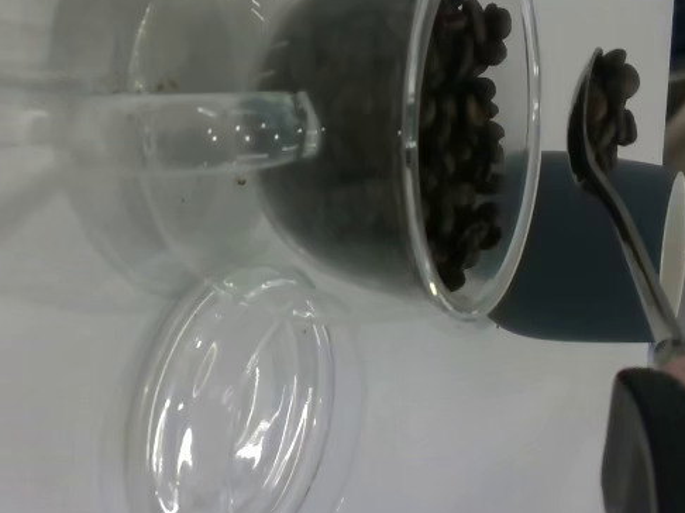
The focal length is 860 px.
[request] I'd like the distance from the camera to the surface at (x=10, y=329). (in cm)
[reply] Roughly 18.8cm.
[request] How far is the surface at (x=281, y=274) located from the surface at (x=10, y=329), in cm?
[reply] About 10.0cm apart.
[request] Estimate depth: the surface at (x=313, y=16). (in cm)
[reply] It's about 18.4cm away.
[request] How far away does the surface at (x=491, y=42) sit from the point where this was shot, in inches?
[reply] The camera is 8.1in from the surface at (x=491, y=42).
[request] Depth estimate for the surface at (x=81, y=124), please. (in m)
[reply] 0.200m.
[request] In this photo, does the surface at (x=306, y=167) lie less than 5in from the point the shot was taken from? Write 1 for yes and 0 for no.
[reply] 0
